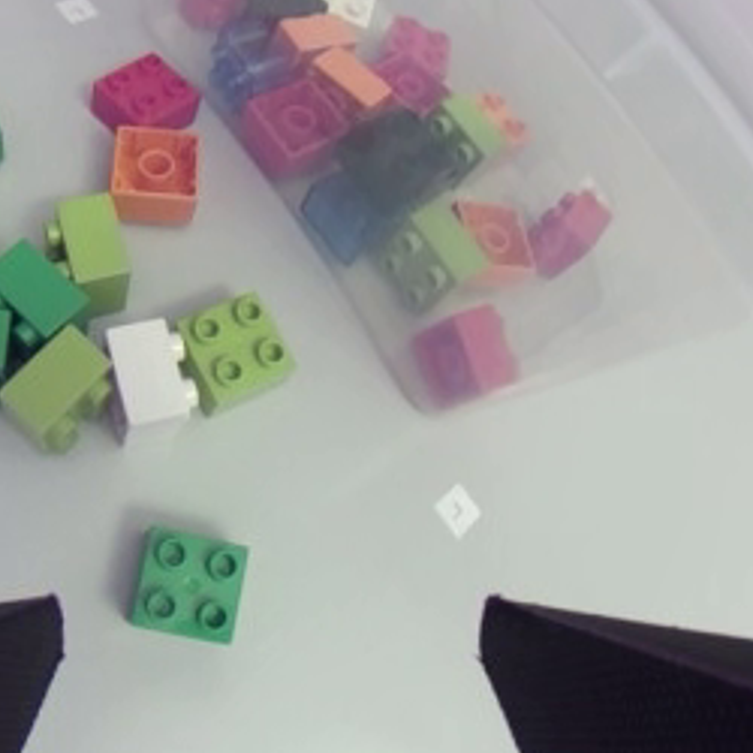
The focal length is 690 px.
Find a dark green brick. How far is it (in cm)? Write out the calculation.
Pixel: (194, 582)
Edges: (138, 575), (239, 595)
Apparent size = sqrt((239 - 138)^2 + (595 - 575)^2) = 103 px
Physical size ≈ 3.1 cm
Depth = focal length * physical size / apparent size = 690 * 3.1 / 103 = 20.8 cm
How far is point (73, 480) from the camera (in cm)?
22.1
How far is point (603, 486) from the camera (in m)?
0.282
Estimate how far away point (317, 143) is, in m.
0.221
